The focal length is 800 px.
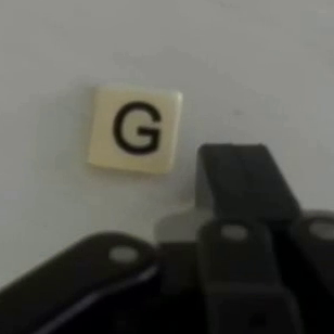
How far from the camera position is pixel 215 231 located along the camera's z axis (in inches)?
5.17

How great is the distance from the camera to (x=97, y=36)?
0.175 metres

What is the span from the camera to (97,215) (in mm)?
179

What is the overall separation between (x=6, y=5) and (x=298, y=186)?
7.8cm

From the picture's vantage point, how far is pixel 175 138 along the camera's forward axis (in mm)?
177

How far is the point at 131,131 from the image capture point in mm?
175

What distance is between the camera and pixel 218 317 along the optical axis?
0.332 feet

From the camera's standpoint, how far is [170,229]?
0.584 ft

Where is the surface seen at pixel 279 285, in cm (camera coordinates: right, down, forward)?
(1.5, 1.6, 11.0)

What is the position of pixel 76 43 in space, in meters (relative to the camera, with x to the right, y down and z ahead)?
(-0.020, -0.028, 0.175)

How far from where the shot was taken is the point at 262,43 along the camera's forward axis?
0.181 m

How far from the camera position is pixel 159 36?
0.177 meters

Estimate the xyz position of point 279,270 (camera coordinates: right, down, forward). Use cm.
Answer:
(1.7, 1.5, 12.3)

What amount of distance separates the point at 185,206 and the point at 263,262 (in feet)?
0.201
